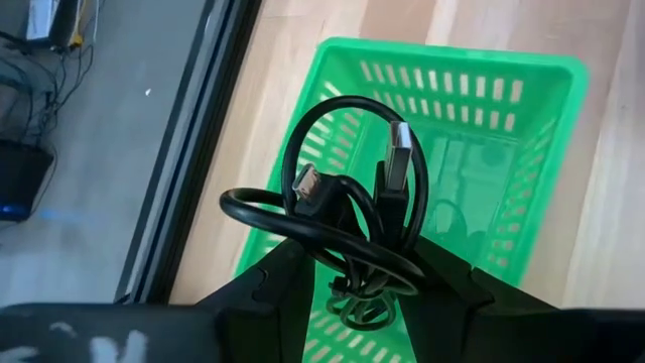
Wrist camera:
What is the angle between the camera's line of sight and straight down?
31 deg
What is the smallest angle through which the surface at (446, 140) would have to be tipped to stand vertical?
89 deg
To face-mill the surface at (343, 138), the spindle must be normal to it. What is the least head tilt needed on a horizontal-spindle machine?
8 deg
